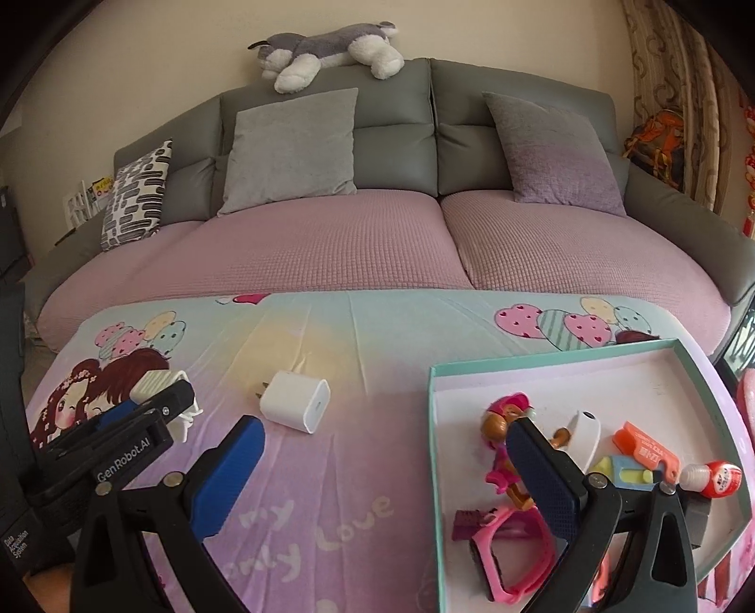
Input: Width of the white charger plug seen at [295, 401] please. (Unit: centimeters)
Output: 4.9
